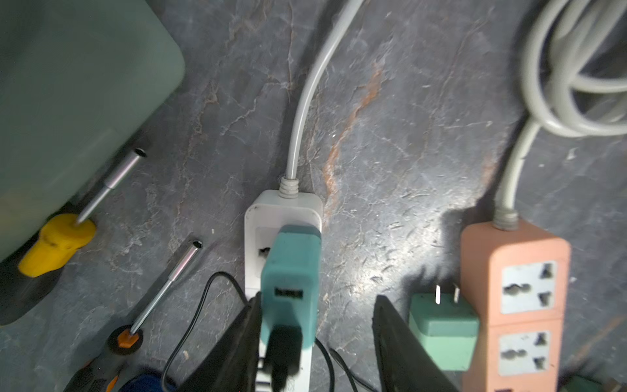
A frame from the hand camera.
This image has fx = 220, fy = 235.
After a 3 cm push forward along its pointing axis, is the end effector still shy of the white strip @ x=284, y=210? Return a boolean.
Answer: true
Is the white strip @ x=284, y=210 rightward of where the gripper currently is? Return a boolean.
Answer: false
